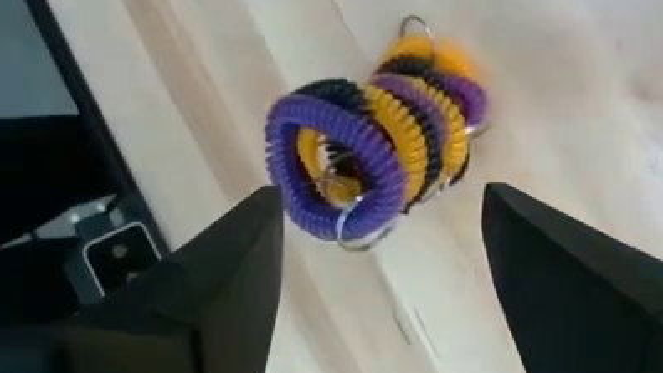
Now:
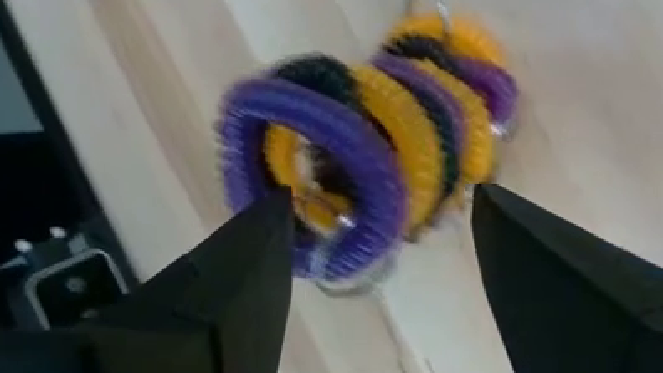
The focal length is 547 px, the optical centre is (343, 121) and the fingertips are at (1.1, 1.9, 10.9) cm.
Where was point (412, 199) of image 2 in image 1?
[407, 183]
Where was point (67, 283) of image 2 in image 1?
[113, 249]
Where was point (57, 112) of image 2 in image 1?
[94, 97]
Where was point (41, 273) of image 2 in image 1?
[92, 241]
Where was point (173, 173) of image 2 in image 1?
[200, 155]
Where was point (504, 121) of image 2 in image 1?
[475, 123]
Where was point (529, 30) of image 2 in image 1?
[496, 53]
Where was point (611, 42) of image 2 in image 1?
[557, 63]
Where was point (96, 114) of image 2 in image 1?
[131, 103]
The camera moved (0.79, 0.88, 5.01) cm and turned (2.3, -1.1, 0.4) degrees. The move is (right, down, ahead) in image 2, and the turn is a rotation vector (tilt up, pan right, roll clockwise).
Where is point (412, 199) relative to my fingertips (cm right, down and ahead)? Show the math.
Match in image 1: (407, 183)
Lens distortion: small
Corrected for the turn = (407, 183) rotated by (-2.3, 1.1, -0.4) degrees = (419, 205)
Parallax in x = 419 - 412 = 7 px, too small to triangulate
Estimated depth ≈ 12.0 cm
Right of the camera = (x - centre x) · depth / focal length = (412 - 343) · 12.0 / 547 = 1.5 cm
Down from the camera = (y - centre y) · depth / focal length = (199 - 121) · 12.0 / 547 = 1.7 cm
Offset = (right, down, depth) - fingertips = (1.5, 1.7, 12.0) - (1.1, 1.9, 10.9) = (0.4, -0.2, 1.1) cm
Is that point where the fingertips would close? maybe
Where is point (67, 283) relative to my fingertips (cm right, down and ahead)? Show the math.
Match in image 1: (113, 249)
Lens distortion: small
Corrected for the turn = (113, 249) rotated by (-2.3, 1.1, -0.4) degrees = (124, 273)
Parallax in x = 124 - 67 = 57 px
Pixels from centre = 124 - 343 = -219 px
Depth = (focal length · move right - pixels from centre · move ahead) / parallax = (547 · 0.79 - (-219) · 5.01) / 57 = (432.13 - (-1097.19)) / 57 = 1529.32 / 57 = 26.8 cm
Right of the camera = (x - centre x) · depth / focal length = (67 - 343) · 26.8 / 547 = -13.5 cm
Down from the camera = (y - centre y) · depth / focal length = (283 - 121) · 26.8 / 547 = 7.9 cm
Offset = (right, down, depth) - fingertips = (-13.5, 7.9, 26.8) - (1.1, 1.9, 10.9) = (-14.6, 6.0, 15.9) cm
Is that point where the fingertips would close? no
